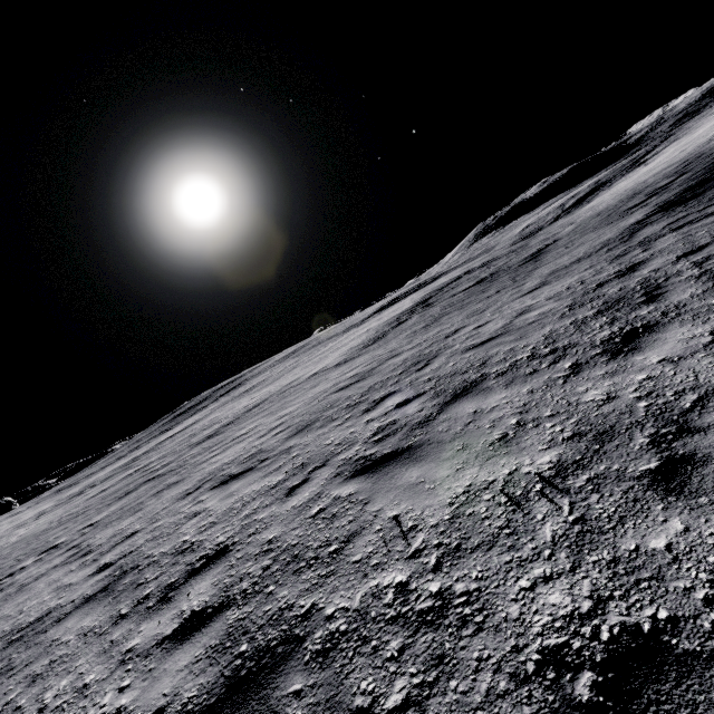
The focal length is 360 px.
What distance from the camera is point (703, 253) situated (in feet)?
19.8

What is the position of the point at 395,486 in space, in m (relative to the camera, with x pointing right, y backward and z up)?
(0.40, -3.71, -1.35)

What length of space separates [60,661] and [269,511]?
8.17ft

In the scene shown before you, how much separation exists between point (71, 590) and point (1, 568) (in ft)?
29.5

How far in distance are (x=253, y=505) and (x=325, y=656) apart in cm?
323

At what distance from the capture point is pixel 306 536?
12.0ft

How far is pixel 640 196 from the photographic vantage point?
14.9m

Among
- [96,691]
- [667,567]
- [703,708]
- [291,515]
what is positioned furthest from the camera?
[291,515]

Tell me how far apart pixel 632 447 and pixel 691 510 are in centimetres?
70

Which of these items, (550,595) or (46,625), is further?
(46,625)

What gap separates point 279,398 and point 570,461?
46.5ft

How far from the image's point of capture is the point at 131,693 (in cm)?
278

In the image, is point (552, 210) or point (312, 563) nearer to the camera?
point (312, 563)

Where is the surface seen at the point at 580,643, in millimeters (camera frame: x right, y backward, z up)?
(1032, -1646, -1320)

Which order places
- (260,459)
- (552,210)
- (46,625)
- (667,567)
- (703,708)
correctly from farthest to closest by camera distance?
(552,210), (260,459), (46,625), (667,567), (703,708)

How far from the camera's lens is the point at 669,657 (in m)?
1.45

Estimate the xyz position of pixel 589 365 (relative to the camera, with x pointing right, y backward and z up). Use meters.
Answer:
(2.74, -4.20, -0.10)

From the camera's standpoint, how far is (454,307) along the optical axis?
14.6 m

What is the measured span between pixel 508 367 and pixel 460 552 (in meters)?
3.54

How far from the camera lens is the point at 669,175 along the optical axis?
15289 mm

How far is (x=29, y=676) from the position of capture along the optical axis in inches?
150

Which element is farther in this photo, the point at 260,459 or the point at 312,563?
the point at 260,459

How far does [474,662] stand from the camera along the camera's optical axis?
179 cm
